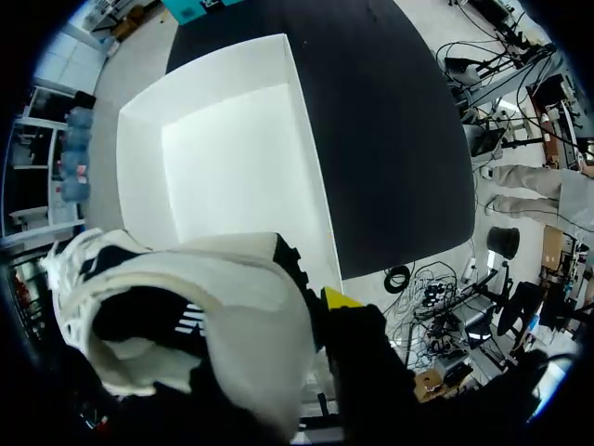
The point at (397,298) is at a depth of 1193 millimetres.
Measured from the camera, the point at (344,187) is 343 millimetres away.
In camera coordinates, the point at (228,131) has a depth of 324 millimetres.
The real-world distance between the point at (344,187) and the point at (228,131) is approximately 241 millimetres.
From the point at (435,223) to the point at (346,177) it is 223 millimetres.
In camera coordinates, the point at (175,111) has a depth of 284 millimetres.
